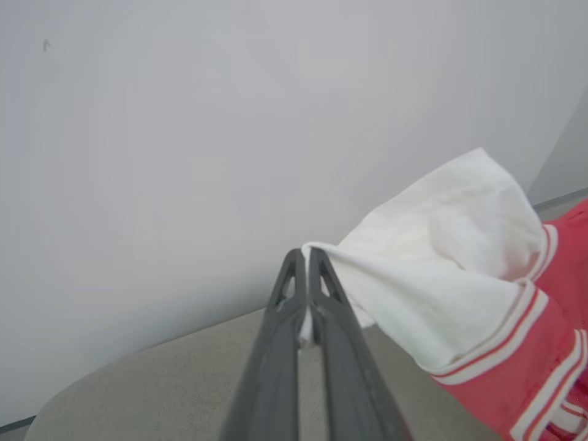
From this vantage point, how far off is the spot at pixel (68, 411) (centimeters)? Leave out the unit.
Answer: 37.3
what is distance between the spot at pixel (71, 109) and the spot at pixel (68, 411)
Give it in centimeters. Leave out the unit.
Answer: 35.7
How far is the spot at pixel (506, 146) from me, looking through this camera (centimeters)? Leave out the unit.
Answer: 51.3
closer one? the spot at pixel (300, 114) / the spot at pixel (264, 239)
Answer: spot at pixel (300, 114)
